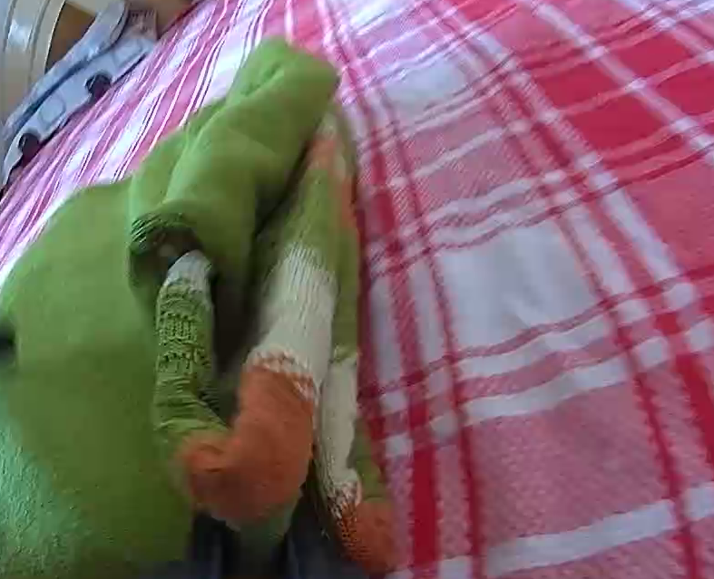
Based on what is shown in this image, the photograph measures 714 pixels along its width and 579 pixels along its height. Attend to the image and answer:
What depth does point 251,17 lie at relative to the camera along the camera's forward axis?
2.432ft

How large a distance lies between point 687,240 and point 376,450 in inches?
4.17

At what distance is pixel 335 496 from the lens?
112 millimetres

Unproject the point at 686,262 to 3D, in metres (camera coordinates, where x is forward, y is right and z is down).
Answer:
(0.133, 0.090, -0.011)

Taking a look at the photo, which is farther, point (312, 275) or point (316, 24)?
point (316, 24)

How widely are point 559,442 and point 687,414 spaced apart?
0.03 meters

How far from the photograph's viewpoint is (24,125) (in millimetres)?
1410

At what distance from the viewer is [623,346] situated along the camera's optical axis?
5.02 inches

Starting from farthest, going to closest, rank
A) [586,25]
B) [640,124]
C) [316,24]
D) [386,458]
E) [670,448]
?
[316,24] > [586,25] > [640,124] > [386,458] > [670,448]

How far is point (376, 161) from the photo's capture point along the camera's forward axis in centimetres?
25.8

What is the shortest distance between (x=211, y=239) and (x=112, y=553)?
0.293 feet

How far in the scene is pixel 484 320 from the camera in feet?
0.52

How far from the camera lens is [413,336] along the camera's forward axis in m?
0.17

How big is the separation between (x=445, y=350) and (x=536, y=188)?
7.1 cm

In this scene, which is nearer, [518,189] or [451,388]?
[451,388]

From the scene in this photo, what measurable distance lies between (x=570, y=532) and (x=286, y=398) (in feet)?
0.22

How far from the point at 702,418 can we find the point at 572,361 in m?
0.04

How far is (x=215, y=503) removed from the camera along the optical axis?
94 mm

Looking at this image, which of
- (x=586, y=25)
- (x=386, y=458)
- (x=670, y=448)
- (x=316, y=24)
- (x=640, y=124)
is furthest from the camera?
(x=316, y=24)

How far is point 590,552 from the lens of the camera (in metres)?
0.10

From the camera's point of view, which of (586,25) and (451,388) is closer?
(451,388)

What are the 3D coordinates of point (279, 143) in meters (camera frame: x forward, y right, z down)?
(0.186, -0.025, -0.050)

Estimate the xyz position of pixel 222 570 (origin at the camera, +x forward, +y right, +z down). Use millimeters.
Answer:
(92, -24, 52)
